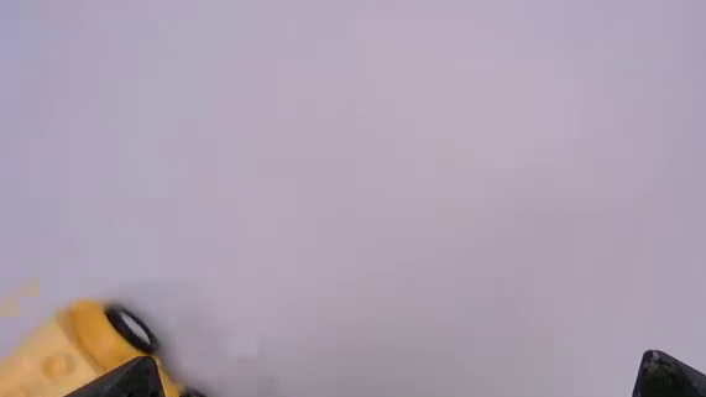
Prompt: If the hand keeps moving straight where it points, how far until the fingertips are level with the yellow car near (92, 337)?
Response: 7.1cm

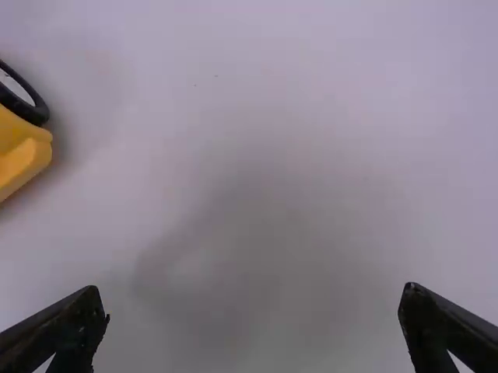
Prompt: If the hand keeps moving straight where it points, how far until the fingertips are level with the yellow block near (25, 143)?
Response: 1.0cm

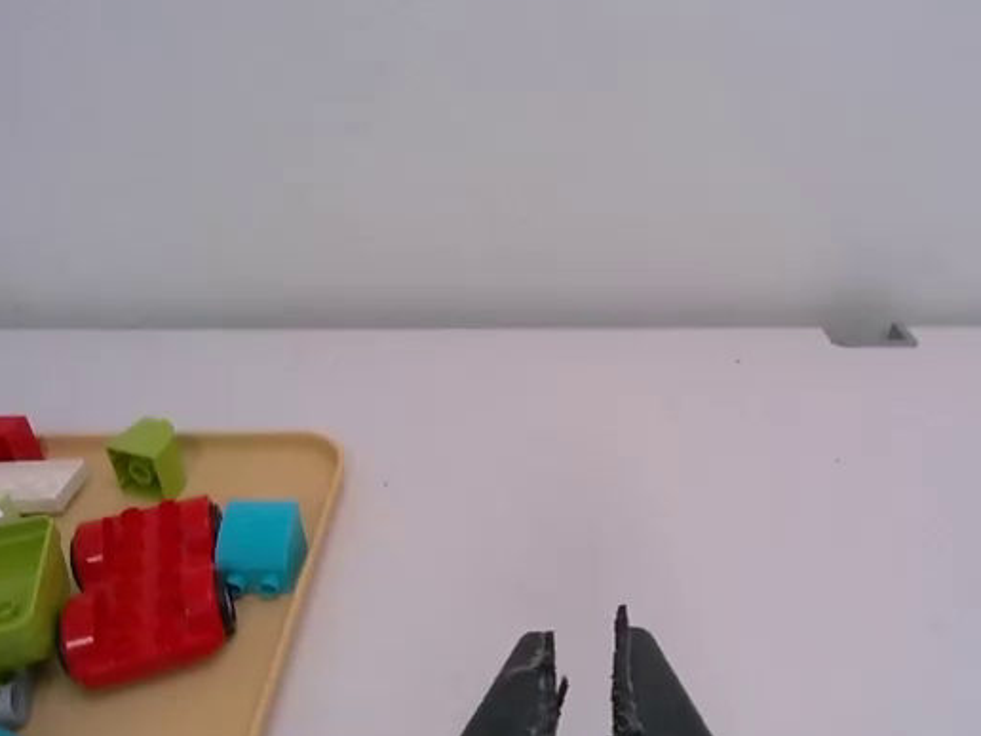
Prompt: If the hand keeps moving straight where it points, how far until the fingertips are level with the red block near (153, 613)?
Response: 15.8cm

